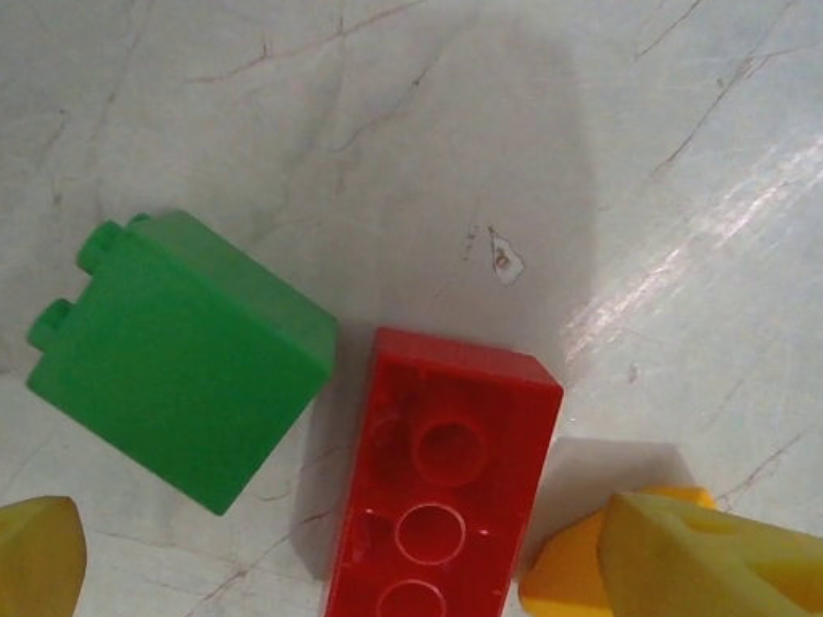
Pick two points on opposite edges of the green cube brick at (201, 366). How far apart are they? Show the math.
Physical size ≈ 3.8 cm
Opposite edges: (87, 286), (287, 427)
Size in the image = √((287 − 87)² + (427 − 286)²) = 245 px
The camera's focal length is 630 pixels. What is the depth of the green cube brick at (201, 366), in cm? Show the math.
Distance from the camera = focal length × physical size / size in the image = 630 × 3.8 / 245 = 9.8 cm
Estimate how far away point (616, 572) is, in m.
0.089
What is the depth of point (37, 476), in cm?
13.7
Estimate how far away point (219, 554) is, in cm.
13.9
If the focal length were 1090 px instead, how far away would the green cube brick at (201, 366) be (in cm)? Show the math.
Distance from the camera = focal length × physical size / size in the image = 1090 × 3.8 / 245 = 16.9 cm
